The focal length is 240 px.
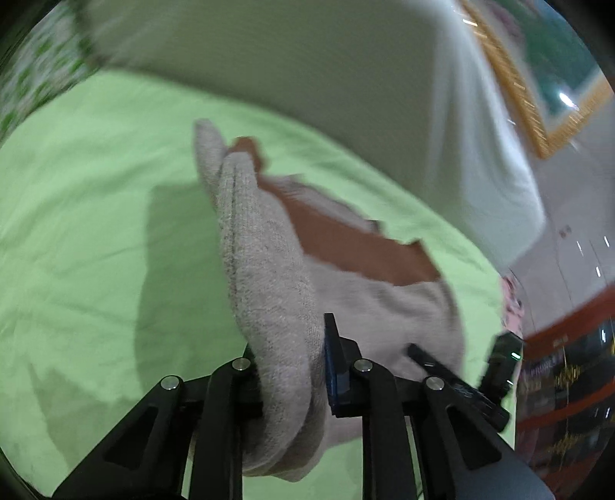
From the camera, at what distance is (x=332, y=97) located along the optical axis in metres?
0.251

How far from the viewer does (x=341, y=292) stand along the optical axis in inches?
10.24

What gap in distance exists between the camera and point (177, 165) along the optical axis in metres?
0.213

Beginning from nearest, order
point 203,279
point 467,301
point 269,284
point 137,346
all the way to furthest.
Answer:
point 269,284 → point 137,346 → point 203,279 → point 467,301

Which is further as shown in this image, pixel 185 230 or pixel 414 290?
pixel 414 290

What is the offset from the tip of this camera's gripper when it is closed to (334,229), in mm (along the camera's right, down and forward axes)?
(37, -68, 166)

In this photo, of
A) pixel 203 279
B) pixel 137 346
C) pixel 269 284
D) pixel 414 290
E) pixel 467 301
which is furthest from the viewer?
pixel 467 301

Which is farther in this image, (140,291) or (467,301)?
(467,301)

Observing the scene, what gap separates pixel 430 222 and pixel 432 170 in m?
0.113

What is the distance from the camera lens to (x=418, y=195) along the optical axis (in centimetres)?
42.5

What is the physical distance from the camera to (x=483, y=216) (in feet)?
1.581

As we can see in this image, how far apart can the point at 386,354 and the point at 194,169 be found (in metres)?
0.299

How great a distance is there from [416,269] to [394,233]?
0.071 metres

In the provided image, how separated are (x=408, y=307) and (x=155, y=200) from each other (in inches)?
13.11

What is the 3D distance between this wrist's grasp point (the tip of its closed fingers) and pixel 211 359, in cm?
9.4

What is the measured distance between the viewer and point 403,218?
15.72 inches

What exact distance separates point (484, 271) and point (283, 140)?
670mm

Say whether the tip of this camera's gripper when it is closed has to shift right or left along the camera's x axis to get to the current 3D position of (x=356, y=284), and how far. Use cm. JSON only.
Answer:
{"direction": "right", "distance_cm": 6.0}

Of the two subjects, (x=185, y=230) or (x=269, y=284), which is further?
(x=185, y=230)

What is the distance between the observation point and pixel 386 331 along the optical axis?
0.872 feet

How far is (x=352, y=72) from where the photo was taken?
0.225m

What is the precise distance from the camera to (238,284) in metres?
0.088

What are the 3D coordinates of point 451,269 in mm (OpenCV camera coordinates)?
(320, 31, 448)

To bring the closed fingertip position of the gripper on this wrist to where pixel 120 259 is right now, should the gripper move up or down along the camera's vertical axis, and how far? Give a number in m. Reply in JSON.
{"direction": "up", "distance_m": 0.031}

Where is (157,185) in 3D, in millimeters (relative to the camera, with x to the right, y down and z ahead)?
(-152, -71, 198)

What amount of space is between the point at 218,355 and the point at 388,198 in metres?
0.357

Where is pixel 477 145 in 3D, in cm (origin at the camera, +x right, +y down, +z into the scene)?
(34.3, -22.0, 34.0)
